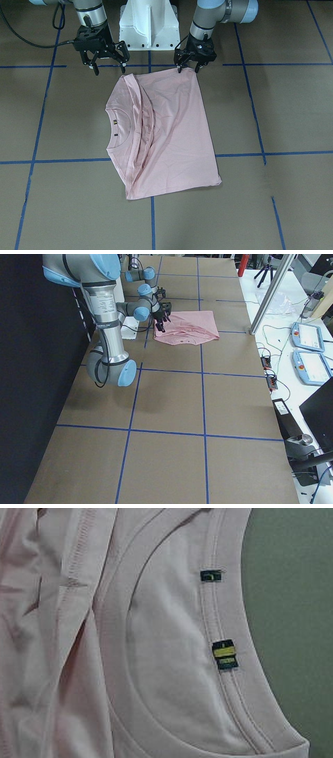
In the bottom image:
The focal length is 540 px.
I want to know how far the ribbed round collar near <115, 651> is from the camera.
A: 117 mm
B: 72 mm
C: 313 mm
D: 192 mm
C: 313 mm
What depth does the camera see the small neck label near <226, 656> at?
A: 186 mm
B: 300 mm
B: 300 mm
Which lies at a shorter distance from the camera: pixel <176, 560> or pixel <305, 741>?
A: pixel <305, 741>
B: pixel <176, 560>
A: pixel <305, 741>
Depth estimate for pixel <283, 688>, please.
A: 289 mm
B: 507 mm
A: 289 mm
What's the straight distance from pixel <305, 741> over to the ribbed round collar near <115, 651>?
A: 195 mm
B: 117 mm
B: 117 mm
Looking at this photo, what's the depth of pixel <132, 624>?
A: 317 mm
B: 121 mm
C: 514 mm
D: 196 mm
A: 317 mm
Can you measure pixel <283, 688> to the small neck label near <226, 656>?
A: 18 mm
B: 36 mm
B: 36 mm
